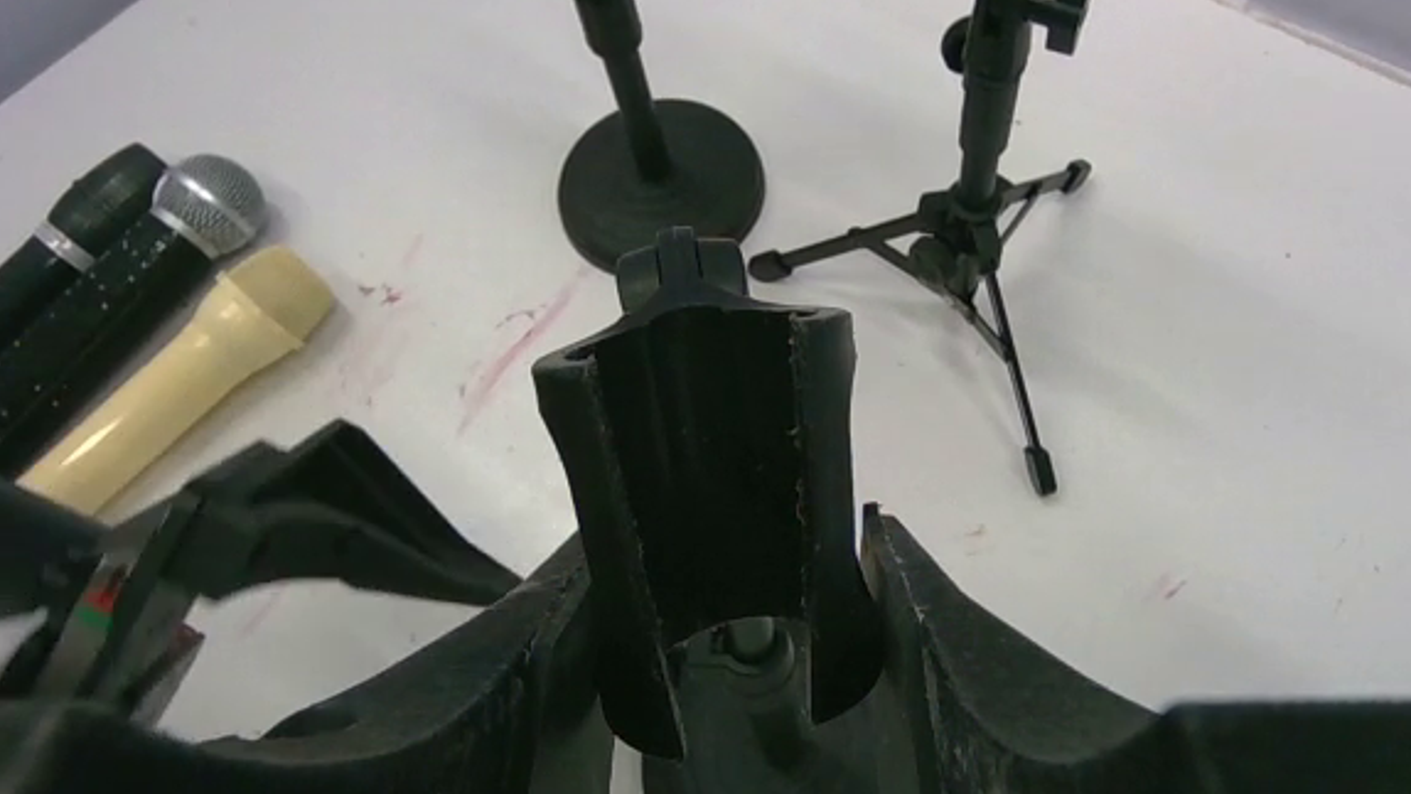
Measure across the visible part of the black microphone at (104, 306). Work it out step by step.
Physical size ≈ 4.2 cm
Endpoints: (78, 280), (141, 342)
Size in the image = sqrt((141 - 78)^2 + (342 - 280)^2) = 88 px
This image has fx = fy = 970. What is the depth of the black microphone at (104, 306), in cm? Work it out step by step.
Distance = focal length * physical size / size in the image = 970 * 4.2 / 88 = 46.3 cm
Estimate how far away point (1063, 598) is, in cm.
41.6
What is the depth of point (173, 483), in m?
0.47
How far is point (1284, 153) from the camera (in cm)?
50.3
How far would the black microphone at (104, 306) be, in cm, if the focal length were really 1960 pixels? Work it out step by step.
Distance = focal length * physical size / size in the image = 1960 * 4.2 / 88 = 93.5 cm
